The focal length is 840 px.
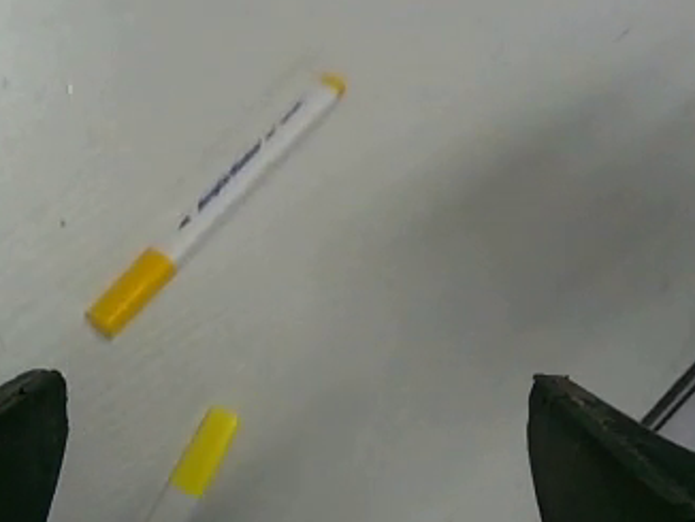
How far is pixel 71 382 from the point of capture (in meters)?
0.264

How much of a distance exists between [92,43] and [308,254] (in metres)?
0.103

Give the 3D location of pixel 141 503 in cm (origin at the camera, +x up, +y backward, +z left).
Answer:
(-8.1, -27.4, 6.9)

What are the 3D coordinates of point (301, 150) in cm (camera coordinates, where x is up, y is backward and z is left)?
(4.0, -30.7, 1.7)

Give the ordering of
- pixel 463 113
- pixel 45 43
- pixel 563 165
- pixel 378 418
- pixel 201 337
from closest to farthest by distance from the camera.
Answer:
pixel 45 43 → pixel 201 337 → pixel 378 418 → pixel 463 113 → pixel 563 165

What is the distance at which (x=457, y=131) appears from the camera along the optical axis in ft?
1.122

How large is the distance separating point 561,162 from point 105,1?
20.2cm

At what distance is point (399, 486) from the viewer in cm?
32.5

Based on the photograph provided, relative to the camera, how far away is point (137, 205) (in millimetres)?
276

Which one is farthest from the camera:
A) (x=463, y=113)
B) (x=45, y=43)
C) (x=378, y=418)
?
(x=463, y=113)

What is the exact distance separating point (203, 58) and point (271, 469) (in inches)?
5.76

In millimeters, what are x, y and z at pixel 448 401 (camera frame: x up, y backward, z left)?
(-57, -337, -41)

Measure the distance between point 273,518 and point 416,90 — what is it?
0.172 meters

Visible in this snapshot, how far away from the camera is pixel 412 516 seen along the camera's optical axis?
1.074ft

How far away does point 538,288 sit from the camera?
1.187 feet

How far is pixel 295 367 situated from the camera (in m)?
0.303

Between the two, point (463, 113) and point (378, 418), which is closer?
point (378, 418)

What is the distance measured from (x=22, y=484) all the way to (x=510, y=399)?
0.257 m

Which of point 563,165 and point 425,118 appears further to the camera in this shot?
point 563,165

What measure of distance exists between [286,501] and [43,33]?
0.588 ft

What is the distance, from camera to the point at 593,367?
1.238 feet

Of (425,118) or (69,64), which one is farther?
(425,118)

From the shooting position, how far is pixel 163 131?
0.922ft
